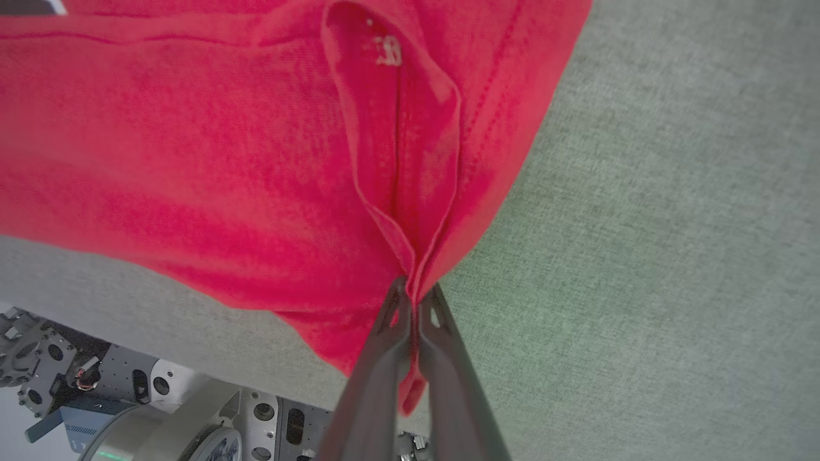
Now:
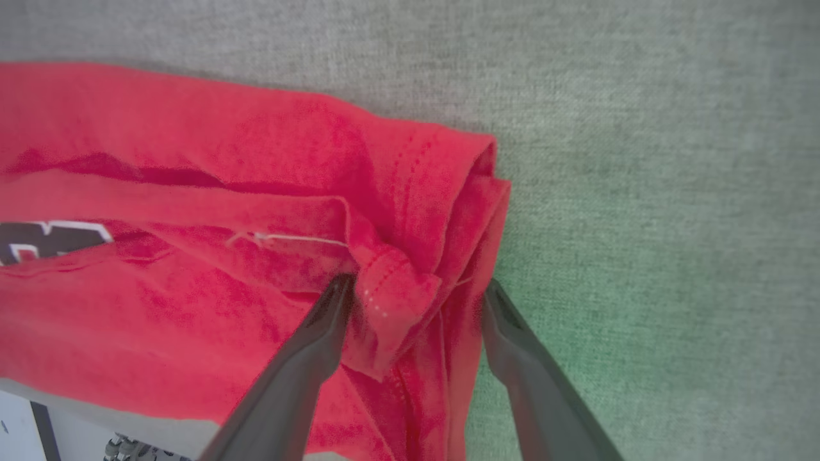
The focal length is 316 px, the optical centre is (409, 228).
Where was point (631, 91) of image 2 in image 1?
[684, 0]
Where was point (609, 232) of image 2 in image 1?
[629, 128]
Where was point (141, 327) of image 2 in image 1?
[94, 142]
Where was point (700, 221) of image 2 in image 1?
[702, 135]
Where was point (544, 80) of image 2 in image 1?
out of view
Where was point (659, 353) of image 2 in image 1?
[635, 250]
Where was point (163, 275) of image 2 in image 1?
[137, 80]
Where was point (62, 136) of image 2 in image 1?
out of view
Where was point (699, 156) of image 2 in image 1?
[717, 77]
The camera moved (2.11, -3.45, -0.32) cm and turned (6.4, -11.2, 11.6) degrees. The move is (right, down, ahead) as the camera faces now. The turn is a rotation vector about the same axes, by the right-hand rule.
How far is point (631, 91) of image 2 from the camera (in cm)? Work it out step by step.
Same point in image 1: (684, 0)
Lens distortion: too large to triangulate
Depth ≈ 7.6 cm
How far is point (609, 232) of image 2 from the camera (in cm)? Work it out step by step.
Same point in image 1: (629, 128)
Lens distortion: small
Without the rotation = (629, 128) rotated by (-6.4, 11.2, -11.6) degrees = (698, 99)
Parallax in y = 99 − 232 = -133 px
Pixels from centre = 99 − 228 = -129 px
Depth = (focal length × move down − pixels from centre × move ahead) / parallax = (316 × (-3.45) − (-129) × (-0.32)) / (-133) = (-1090.2 − 41.28) / (-133) = -1131.48 / (-133) = 8.5 cm
